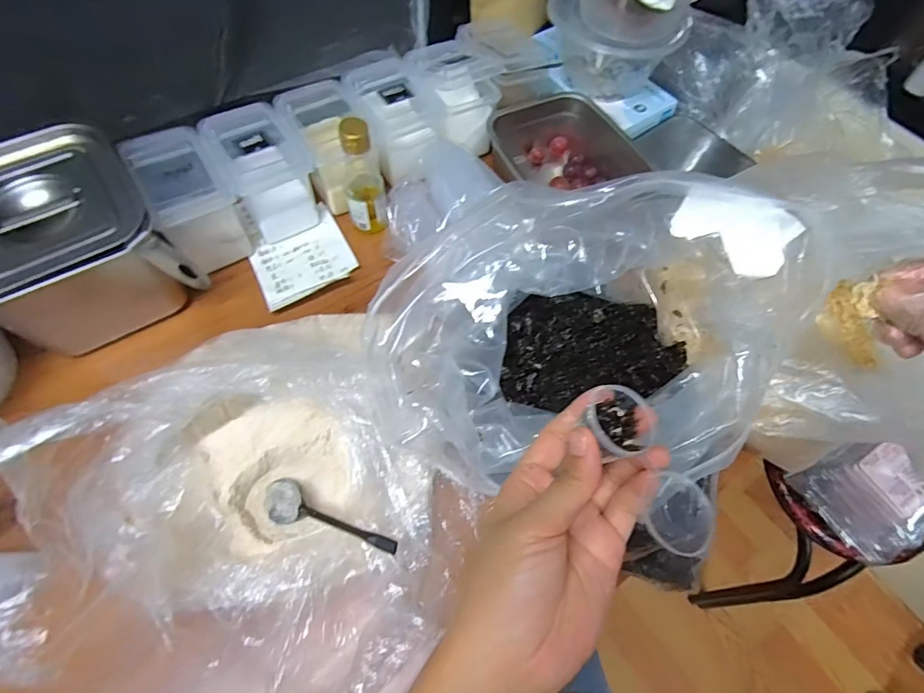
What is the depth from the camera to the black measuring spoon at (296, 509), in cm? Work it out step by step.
Edge pixels: (263, 505), (396, 541)
True size across the view ≈ 10.7 cm
Size in the image = √((396 - 263)² + (541 - 505)²) = 138 px
Focal length ≈ 460 px
Distance from the camera = focal length × true size / size in the image = 460 × 10.7 / 138 = 35.7 cm
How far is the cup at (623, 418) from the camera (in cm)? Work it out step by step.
Edge pixels: (619, 385), (619, 459)
True size across the view ≈ 4.0 cm
Size in the image = 459 - 385 = 74 px
Distance from the camera = focal length × true size / size in the image = 460 × 4.0 / 74 = 24.9 cm
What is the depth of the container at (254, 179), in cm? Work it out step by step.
Edge pixels: (233, 109), (301, 233)
True size across the view ≈ 15.8 cm
Size in the image = √((301 - 233)² + (233 - 109)²) = 141 px
Distance from the camera = focal length × true size / size in the image = 460 × 15.8 / 141 = 51.5 cm
